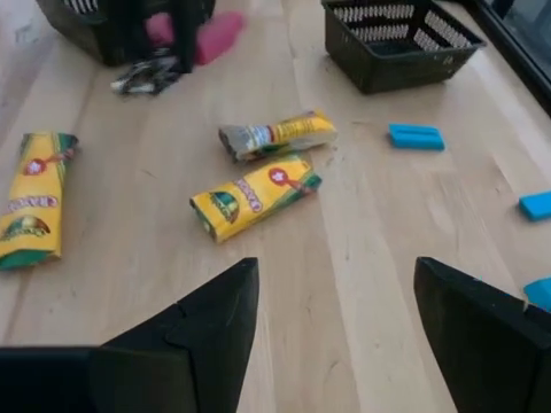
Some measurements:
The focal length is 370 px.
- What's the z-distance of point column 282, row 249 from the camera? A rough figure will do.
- roughly 0.26 m
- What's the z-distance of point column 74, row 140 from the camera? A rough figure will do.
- roughly 0.28 m
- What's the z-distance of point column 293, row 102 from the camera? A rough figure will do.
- roughly 0.37 m
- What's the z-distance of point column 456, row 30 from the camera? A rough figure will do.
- roughly 0.41 m
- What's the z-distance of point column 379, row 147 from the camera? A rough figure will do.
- roughly 0.34 m
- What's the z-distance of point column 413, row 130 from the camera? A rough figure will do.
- roughly 0.35 m
